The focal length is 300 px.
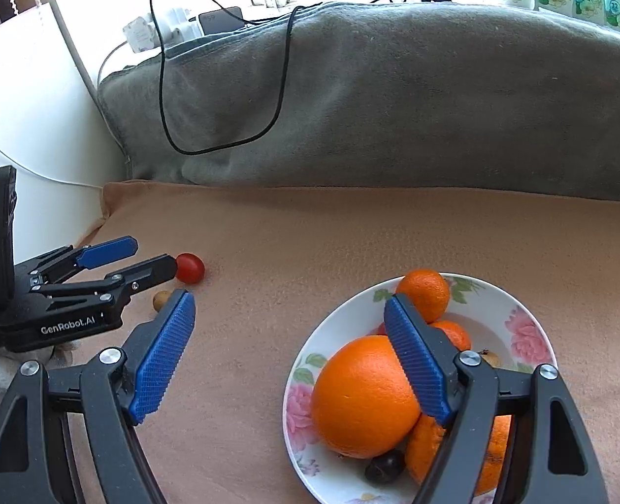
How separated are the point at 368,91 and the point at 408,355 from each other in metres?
0.21

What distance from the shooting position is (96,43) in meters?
0.31

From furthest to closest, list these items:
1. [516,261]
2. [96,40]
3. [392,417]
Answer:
[96,40], [516,261], [392,417]

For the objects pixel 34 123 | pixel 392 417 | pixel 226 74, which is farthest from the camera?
pixel 34 123

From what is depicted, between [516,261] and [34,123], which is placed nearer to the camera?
[516,261]

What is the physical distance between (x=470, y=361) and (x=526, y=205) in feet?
0.84

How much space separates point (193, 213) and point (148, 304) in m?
0.14

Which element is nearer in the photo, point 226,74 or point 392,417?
point 392,417

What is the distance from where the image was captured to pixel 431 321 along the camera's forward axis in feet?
0.61

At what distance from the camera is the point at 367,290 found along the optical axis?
219 millimetres

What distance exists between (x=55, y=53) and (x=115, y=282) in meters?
0.43

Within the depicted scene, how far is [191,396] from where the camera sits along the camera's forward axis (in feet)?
0.72

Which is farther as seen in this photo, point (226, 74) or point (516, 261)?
point (226, 74)

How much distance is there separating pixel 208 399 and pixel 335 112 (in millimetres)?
264

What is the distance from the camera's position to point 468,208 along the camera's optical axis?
270 millimetres

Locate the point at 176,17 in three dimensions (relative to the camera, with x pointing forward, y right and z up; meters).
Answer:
(0.263, -0.161, 0.284)

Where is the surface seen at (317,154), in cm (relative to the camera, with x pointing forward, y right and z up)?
(28.0, 0.8, 9.2)

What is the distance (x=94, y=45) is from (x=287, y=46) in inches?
14.70

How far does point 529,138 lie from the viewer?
207 mm

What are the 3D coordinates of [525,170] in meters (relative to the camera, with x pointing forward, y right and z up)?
(0.235, 0.214, 0.071)

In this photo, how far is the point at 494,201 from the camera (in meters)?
0.26

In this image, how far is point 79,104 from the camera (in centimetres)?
33.7

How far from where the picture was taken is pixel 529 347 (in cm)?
16.0
